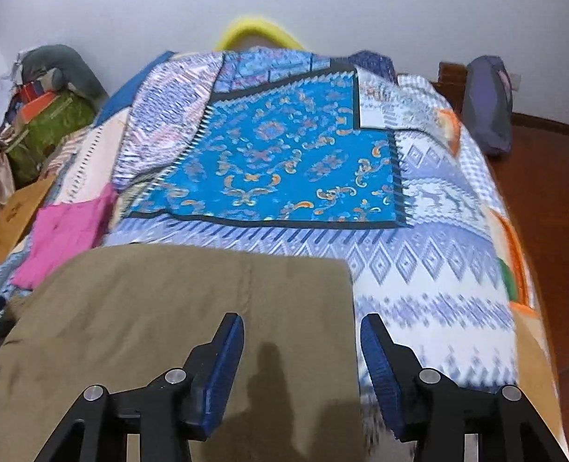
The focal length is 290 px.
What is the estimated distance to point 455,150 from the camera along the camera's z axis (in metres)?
0.304

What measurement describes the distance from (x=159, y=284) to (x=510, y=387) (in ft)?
0.590

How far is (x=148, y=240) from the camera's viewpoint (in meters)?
0.207

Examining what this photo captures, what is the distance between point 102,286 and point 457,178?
0.941 ft

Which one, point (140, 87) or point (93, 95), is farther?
point (93, 95)

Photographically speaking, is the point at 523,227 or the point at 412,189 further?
the point at 523,227

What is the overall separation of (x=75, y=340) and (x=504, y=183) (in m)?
1.264

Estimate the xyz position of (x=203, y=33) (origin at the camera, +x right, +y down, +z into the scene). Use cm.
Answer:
(-37.4, -89.9, 104.5)

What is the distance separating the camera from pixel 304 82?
36.6 centimetres

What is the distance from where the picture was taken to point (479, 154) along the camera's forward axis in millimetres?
375

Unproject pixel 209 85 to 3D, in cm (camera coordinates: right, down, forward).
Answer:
(-13.0, -24.9, 43.5)

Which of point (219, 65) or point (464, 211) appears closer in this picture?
point (464, 211)

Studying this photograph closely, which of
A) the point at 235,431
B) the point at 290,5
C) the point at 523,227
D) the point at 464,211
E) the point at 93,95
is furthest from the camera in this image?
the point at 93,95

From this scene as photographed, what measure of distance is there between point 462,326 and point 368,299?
62 millimetres

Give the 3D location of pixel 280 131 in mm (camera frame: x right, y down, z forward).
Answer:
(-5, -109, 301)

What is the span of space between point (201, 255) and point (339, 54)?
123.6 centimetres

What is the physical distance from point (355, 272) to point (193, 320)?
105 mm

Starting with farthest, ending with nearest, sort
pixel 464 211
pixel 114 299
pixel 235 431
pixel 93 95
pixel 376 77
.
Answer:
pixel 93 95, pixel 376 77, pixel 464 211, pixel 114 299, pixel 235 431

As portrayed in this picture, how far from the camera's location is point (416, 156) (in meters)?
0.232

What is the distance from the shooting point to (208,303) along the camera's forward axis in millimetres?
158

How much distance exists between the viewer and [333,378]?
13.4 cm

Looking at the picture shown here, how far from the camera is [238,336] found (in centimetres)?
10.4

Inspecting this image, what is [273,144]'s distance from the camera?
28.9 cm
